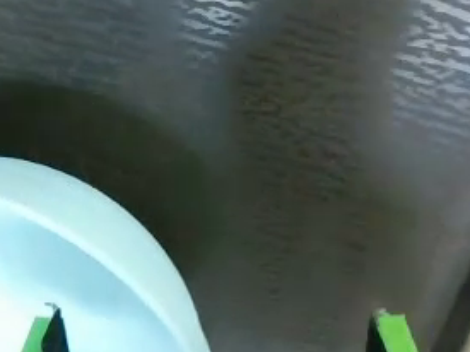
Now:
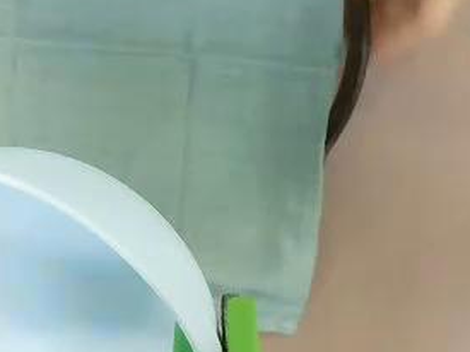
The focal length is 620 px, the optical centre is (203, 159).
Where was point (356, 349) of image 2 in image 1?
out of view
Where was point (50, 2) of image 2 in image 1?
out of view
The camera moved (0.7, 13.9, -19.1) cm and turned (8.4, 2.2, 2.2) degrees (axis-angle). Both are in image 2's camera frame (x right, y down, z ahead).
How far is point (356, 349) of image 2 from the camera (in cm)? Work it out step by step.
Match in image 1: out of view, so can't triangulate
Estimated depth ≈ 41.8 cm
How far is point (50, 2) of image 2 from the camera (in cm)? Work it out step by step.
Match in image 1: out of view, so can't triangulate
Estimated depth ≈ 36.3 cm
